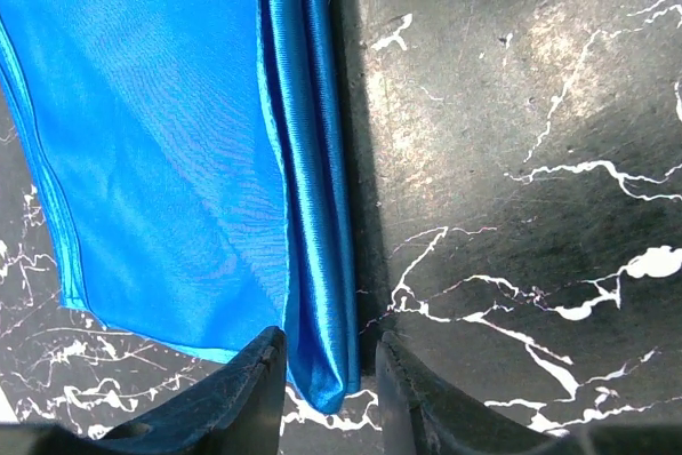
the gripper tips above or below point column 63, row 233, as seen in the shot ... below
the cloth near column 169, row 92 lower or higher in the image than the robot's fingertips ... higher
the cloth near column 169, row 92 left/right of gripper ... left
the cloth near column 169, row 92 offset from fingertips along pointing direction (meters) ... 0.117
